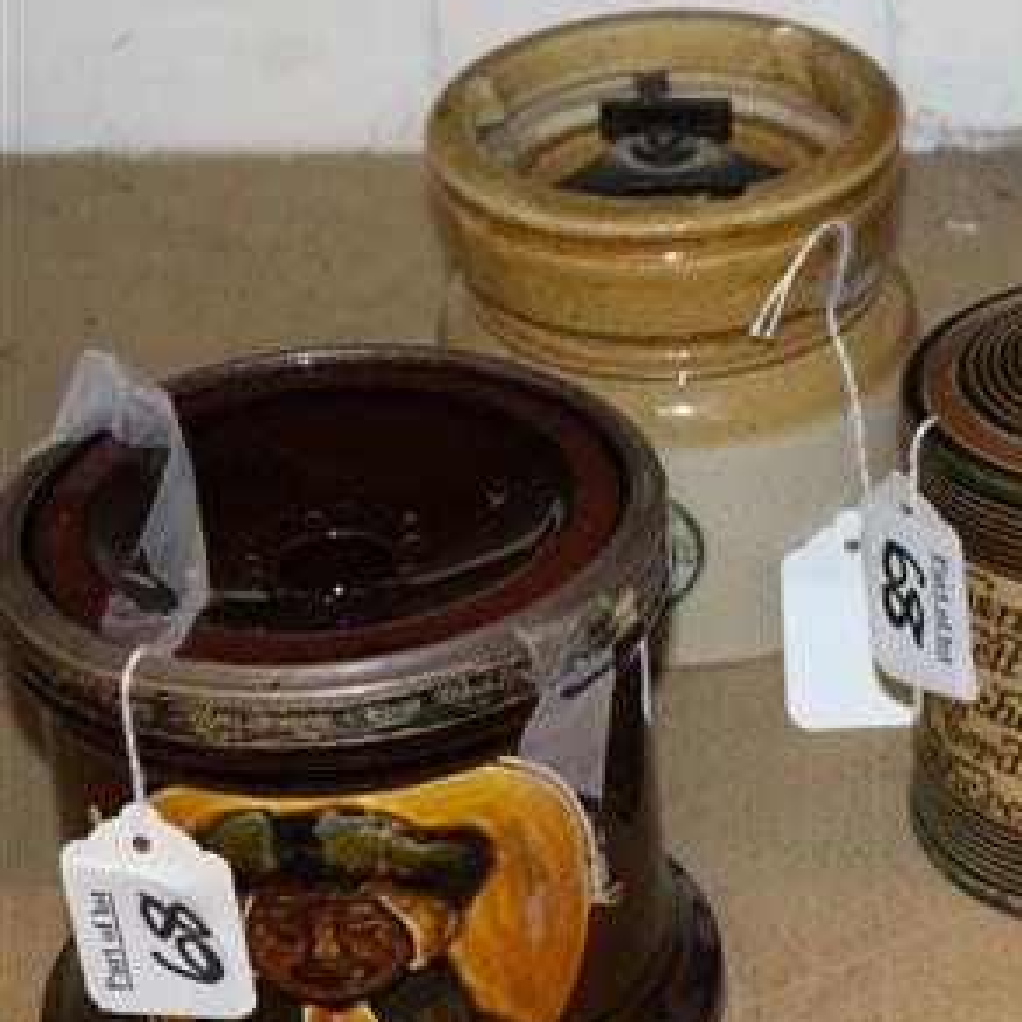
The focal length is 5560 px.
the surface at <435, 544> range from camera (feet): 4.4
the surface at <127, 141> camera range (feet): 6.0
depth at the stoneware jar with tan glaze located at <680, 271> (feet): 4.8
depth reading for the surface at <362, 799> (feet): 4.2
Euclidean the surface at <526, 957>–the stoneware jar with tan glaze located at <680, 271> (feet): 0.7
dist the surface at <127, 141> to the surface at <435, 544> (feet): 1.7
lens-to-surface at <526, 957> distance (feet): 4.4
